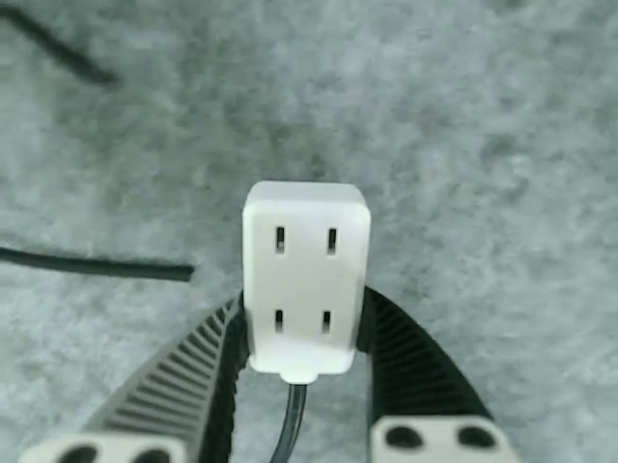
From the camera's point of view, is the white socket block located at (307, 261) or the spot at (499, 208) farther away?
The spot at (499, 208)
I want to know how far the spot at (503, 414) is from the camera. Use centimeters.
About 19.8 centimeters
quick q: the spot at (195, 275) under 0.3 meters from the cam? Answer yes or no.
Yes
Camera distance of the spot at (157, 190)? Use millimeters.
About 137 millimeters
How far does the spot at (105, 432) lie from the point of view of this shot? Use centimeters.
About 7.9 centimeters
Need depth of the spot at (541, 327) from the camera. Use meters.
About 0.171 meters
